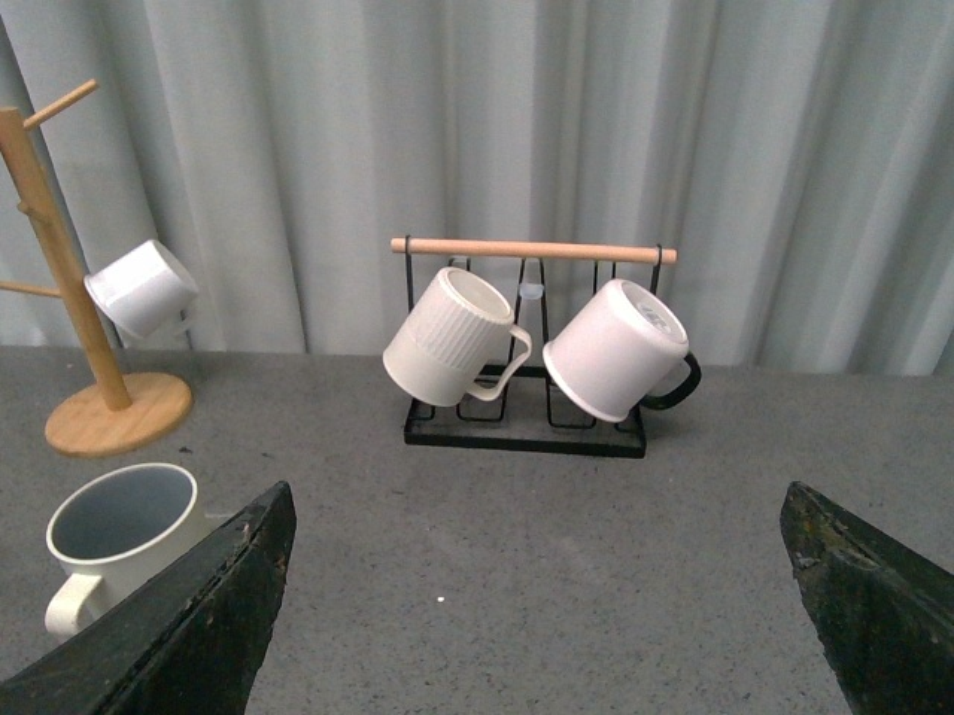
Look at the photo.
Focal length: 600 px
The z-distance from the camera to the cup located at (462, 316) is 47.6 centimetres.
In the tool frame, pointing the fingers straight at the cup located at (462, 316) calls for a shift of 2.1 centimetres left and 13.5 centimetres down.
